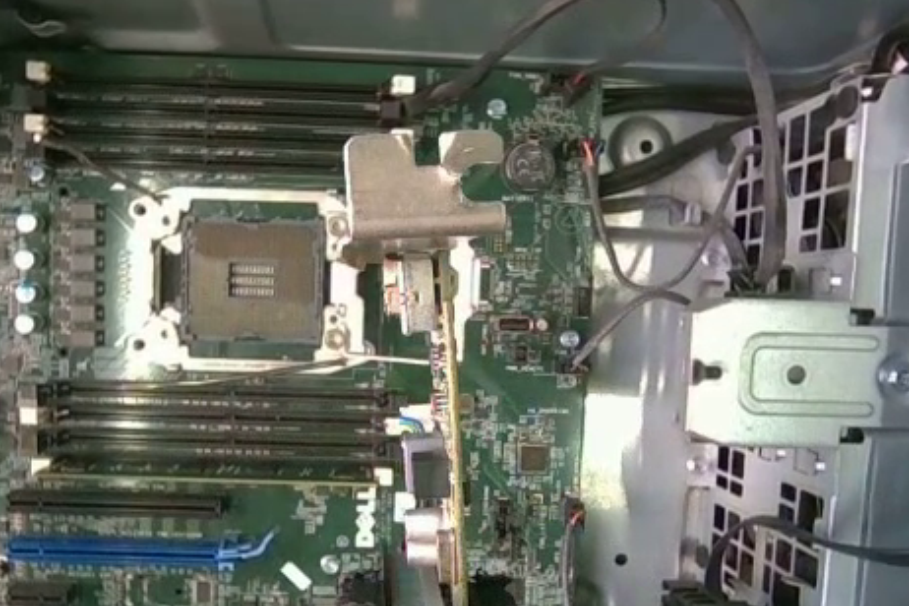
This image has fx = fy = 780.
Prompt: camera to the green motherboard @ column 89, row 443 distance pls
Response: Depth: 32.3 cm.

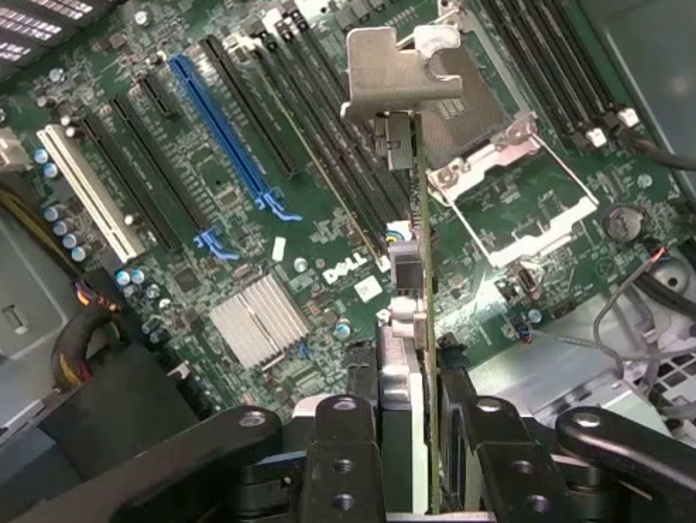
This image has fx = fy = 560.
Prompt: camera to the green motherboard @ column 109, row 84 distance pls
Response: Depth: 31.2 cm.

